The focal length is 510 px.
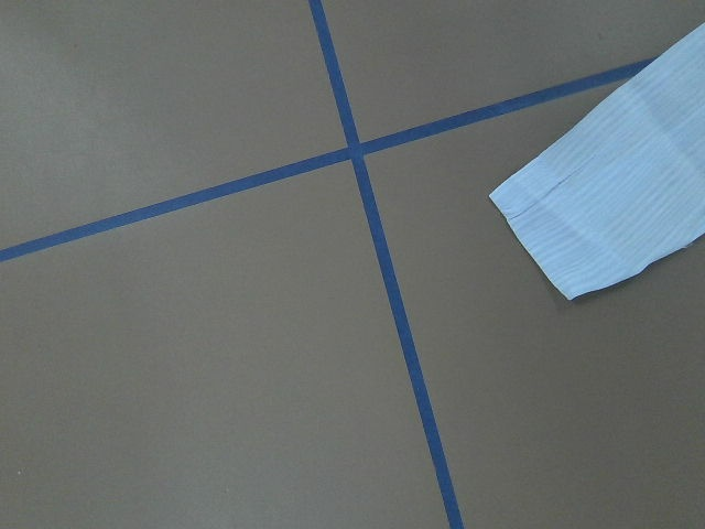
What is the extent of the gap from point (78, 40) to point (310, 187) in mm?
241

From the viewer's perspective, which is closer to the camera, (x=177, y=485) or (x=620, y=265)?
(x=620, y=265)

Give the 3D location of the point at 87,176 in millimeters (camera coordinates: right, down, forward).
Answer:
(-223, -76, 431)

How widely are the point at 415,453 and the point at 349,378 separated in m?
0.076

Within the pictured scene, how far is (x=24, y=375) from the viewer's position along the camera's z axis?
0.428m

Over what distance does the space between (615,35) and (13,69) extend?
499 millimetres

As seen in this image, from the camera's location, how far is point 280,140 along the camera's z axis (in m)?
0.415

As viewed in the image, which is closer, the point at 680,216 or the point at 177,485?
the point at 680,216

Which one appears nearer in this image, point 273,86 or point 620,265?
point 620,265

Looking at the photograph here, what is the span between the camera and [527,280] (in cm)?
39.3

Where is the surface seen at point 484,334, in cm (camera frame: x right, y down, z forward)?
(10.1, 5.1, 39.3)

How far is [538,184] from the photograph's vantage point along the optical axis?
1.283 ft

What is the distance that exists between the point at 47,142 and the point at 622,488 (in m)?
0.538

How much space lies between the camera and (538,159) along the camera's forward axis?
393 millimetres

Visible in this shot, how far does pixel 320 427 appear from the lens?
40.3 centimetres

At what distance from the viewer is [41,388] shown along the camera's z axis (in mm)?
426

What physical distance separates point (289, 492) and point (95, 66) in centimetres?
38.8

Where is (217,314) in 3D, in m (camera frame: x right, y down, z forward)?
(-0.110, 0.038, 0.415)

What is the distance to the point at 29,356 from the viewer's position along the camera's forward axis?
16.85 inches

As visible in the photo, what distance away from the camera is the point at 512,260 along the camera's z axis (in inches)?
15.53

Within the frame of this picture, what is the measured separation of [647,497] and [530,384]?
0.117 metres
